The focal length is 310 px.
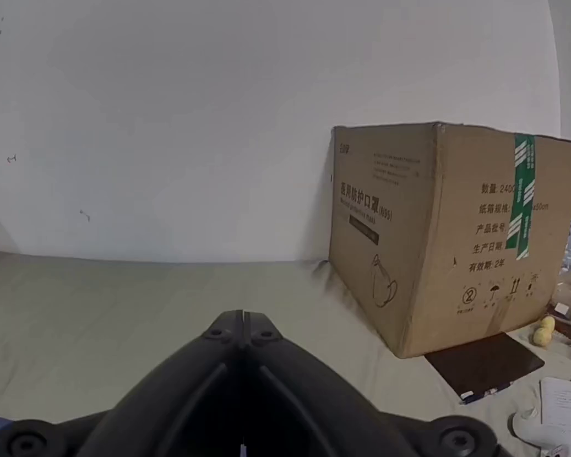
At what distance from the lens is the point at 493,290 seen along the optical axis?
63.4 cm

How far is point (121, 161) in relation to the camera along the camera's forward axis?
3.225 feet

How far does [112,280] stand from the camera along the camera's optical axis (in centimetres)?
89.6

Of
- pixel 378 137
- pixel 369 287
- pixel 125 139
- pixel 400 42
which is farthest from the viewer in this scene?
pixel 400 42

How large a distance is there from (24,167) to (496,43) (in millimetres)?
2126

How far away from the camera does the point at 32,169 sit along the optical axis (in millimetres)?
917

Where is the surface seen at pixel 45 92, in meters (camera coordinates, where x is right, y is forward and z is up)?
(-0.879, 0.846, 0.483)

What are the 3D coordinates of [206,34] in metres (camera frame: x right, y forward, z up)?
(-0.260, 0.911, 0.663)

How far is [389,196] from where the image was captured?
71.7 cm

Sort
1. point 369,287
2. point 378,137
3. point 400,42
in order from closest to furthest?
point 378,137
point 369,287
point 400,42

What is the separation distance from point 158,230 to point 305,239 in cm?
54.8

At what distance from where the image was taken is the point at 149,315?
745mm

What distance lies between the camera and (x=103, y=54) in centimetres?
85.6

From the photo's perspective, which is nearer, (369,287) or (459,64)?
(369,287)

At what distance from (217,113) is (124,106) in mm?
336

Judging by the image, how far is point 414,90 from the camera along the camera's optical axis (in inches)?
43.22

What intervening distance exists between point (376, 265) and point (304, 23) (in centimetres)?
84.7

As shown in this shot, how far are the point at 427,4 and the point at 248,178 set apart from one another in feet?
3.431

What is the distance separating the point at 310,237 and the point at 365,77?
63.5cm

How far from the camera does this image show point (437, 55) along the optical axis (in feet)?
3.509

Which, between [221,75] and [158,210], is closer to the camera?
[221,75]

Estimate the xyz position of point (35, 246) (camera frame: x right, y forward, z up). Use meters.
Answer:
(-1.000, 0.998, -0.109)

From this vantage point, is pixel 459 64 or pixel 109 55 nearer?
pixel 109 55
